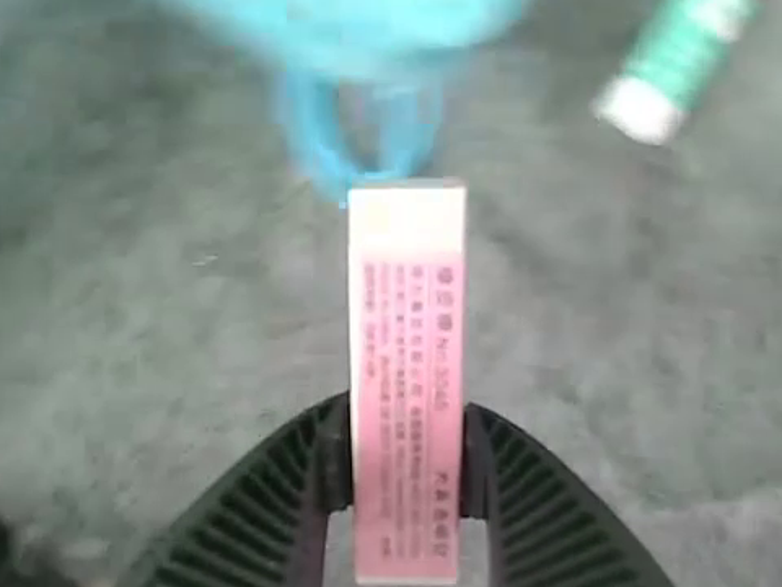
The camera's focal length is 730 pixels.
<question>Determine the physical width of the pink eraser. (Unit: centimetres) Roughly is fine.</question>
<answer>Measured across, the pink eraser comes to 2 cm.</answer>
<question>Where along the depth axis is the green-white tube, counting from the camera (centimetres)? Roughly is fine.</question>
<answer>Along the camera's viewing axis, the green-white tube is 21 cm out.</answer>
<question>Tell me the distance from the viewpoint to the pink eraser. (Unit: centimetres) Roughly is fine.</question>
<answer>The camera's distance to the pink eraser comes out to 12 cm.</answer>
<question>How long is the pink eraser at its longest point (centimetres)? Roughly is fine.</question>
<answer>Taking its longest dimension, the pink eraser measures about 7 cm.</answer>
